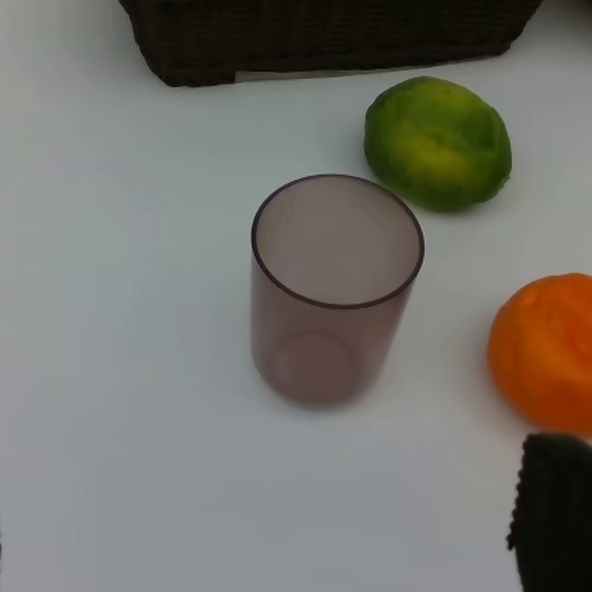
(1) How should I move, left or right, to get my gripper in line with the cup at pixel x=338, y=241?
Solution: right
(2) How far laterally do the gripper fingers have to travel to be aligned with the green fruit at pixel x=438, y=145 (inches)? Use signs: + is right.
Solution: 4.1
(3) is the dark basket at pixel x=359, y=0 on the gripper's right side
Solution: Yes
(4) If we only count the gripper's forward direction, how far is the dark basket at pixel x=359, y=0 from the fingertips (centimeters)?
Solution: 38.7
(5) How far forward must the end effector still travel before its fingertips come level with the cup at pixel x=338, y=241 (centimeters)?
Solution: 23.1
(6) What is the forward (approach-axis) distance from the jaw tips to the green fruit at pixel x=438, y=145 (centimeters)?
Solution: 31.7
